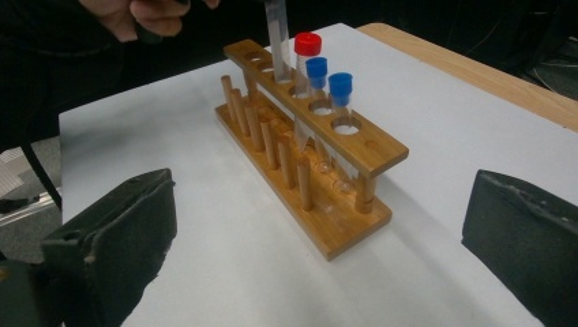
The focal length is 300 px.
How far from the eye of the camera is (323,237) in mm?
235

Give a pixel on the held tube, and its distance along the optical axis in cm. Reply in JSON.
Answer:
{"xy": [276, 41], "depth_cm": 25.5}

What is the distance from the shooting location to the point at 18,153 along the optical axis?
1.294 meters

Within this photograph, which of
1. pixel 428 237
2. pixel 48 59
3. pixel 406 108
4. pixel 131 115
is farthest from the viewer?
pixel 131 115

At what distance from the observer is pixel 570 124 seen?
353mm

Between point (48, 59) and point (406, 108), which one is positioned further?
point (406, 108)

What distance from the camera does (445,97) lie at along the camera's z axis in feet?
1.241

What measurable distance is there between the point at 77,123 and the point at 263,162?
0.968ft

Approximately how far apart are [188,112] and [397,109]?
10.77 inches

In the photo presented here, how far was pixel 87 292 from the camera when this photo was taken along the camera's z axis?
0.055 m

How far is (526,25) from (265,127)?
64.37 inches

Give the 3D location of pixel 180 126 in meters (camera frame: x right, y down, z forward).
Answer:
(-0.140, -0.048, 0.383)

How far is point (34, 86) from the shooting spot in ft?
0.985

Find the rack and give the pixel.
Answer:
(307,157)

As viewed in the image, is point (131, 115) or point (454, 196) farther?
point (131, 115)

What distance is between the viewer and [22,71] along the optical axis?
28.6cm

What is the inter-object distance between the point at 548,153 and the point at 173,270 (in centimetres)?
37.4

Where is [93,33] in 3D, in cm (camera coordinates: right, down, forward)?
(-18.7, -12.4, 28.2)

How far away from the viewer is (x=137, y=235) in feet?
0.227
